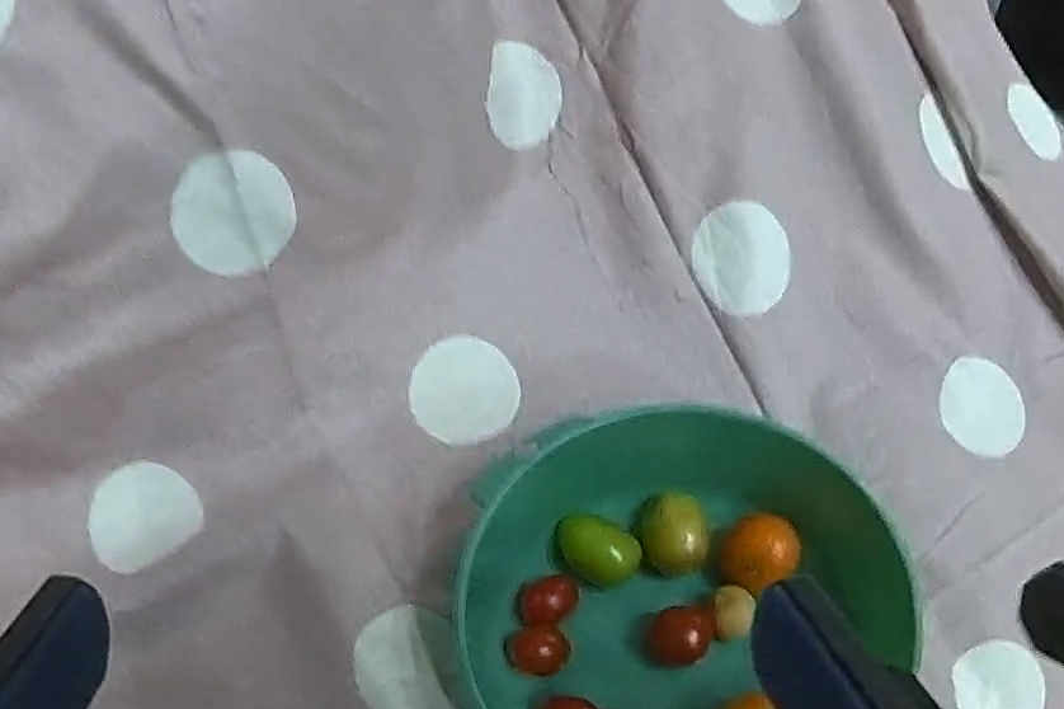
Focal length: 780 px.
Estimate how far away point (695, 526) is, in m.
0.372
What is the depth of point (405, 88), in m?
0.410
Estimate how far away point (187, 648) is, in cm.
37.9
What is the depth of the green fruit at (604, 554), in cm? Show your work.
Actual size ≈ 4.7 cm
Edge pixels: (555, 530), (637, 571)
Size in the image = √((637 − 555)² + (571 − 530)²) = 92 px
Distance from the camera = focal length × actual size ÷ size in the image = 780 × 4.7 ÷ 92 = 39.8 cm
